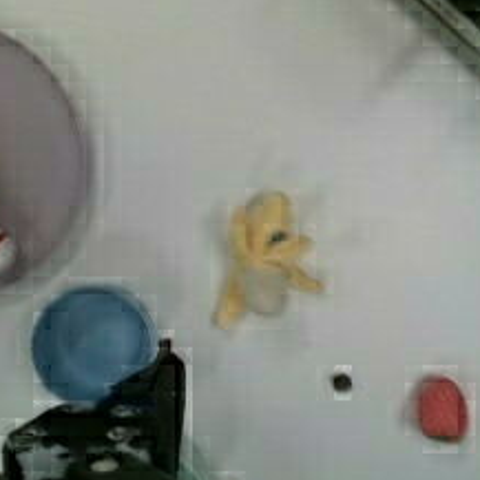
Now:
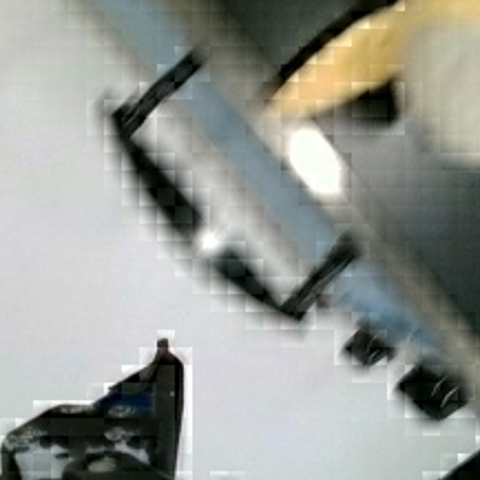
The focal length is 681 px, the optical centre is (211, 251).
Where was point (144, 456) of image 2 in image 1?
on the gripper
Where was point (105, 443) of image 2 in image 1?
on the gripper
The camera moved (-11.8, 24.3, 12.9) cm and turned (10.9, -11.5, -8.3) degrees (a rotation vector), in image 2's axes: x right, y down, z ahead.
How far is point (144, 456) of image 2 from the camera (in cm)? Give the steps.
In image 1: it moves with the camera, so can't triangulate
Depth by eye ≈ 10.7 cm
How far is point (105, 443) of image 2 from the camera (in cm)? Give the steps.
In image 1: it moves with the camera, so can't triangulate
Depth by eye ≈ 10.8 cm
